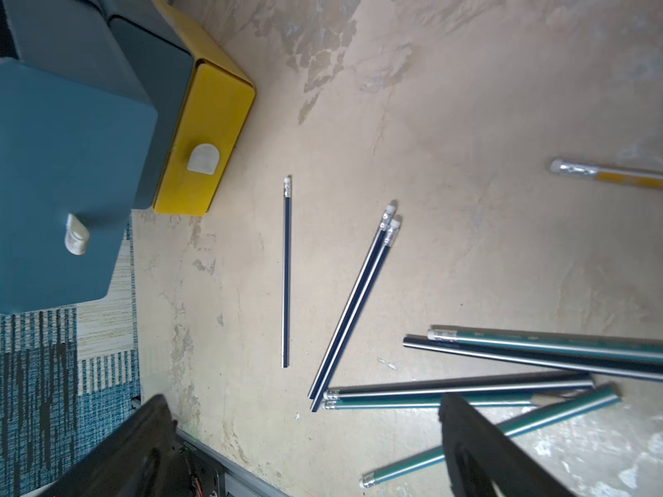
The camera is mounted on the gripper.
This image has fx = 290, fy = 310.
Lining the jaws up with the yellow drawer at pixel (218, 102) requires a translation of 9.9 cm to the left and 8.4 cm up.
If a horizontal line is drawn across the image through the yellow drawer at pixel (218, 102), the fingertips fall below it.
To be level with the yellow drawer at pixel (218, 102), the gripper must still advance 29.0 cm.
